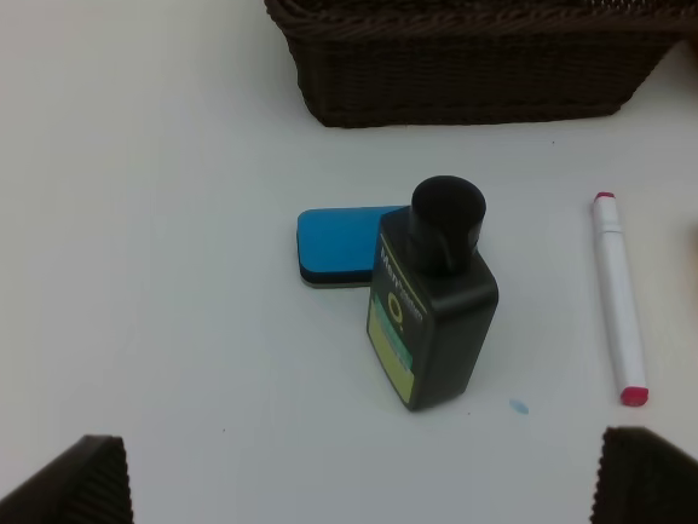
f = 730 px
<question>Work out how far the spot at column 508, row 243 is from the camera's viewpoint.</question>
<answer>around 476 mm</answer>
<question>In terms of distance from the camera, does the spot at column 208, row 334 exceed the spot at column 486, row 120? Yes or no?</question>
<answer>no</answer>
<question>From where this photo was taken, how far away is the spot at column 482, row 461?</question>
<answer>around 386 mm</answer>
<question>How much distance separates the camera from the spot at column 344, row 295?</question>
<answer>around 443 mm</answer>
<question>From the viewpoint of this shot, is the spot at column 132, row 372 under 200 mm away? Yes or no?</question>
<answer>no</answer>
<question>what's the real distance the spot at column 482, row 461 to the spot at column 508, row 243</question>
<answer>around 151 mm</answer>
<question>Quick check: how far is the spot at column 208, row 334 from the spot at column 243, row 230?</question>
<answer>around 79 mm</answer>
